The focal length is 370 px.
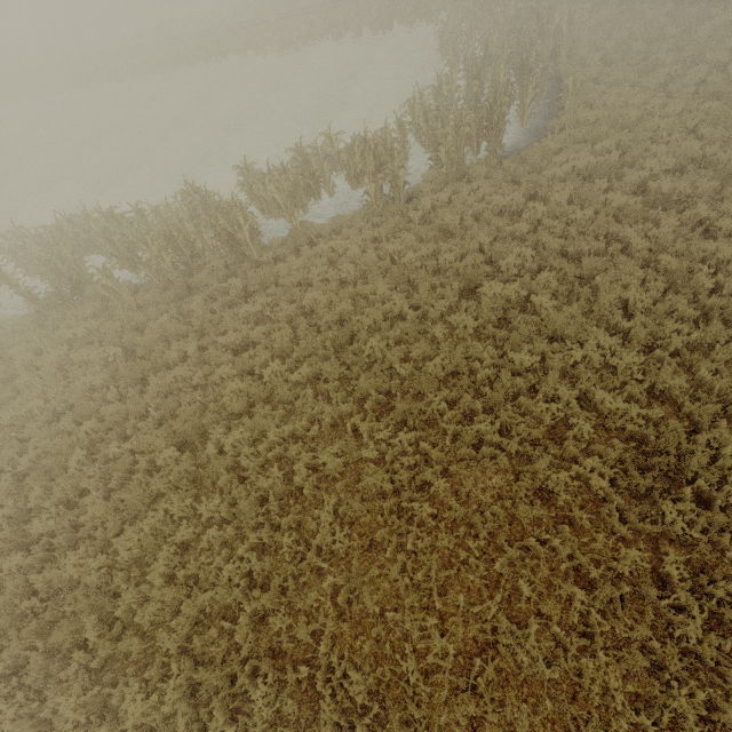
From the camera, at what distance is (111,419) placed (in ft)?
28.5

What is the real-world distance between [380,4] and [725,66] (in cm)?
1943

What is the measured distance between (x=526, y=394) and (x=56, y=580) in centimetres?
979

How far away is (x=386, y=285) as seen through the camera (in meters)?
9.83

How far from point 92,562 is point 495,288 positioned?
10311 millimetres

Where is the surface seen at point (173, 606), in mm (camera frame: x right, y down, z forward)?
(-3375, 4217, 6410)

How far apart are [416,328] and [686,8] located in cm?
2028

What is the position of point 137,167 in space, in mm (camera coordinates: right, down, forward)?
(-12868, -11191, 20641)

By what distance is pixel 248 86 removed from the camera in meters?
24.8

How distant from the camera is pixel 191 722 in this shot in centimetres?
568

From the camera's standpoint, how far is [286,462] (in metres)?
7.86

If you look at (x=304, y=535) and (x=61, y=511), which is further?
(x=61, y=511)

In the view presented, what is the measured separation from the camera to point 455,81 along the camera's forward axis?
15148 mm

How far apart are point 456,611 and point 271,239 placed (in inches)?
435

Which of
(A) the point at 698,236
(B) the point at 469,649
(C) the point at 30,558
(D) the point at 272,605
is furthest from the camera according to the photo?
(A) the point at 698,236

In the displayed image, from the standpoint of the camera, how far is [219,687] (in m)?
5.83

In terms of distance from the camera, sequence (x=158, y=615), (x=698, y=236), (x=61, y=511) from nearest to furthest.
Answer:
(x=158, y=615), (x=61, y=511), (x=698, y=236)

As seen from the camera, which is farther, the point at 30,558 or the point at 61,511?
the point at 61,511

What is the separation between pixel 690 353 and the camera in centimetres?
747

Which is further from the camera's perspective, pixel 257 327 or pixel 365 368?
pixel 257 327

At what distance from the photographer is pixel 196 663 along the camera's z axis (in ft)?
20.0

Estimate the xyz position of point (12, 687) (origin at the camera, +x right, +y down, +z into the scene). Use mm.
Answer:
(-6230, 5666, 6441)

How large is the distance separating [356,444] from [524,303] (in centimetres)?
537
